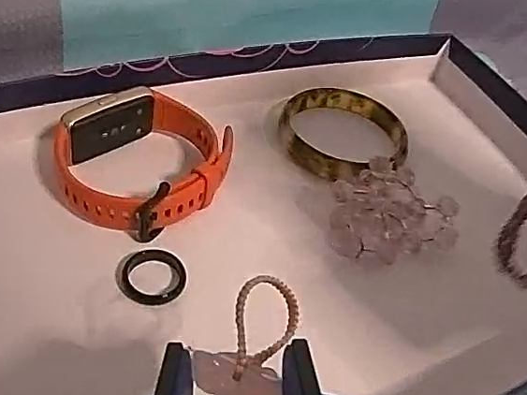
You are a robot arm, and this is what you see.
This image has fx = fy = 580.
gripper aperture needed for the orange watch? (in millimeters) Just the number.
68
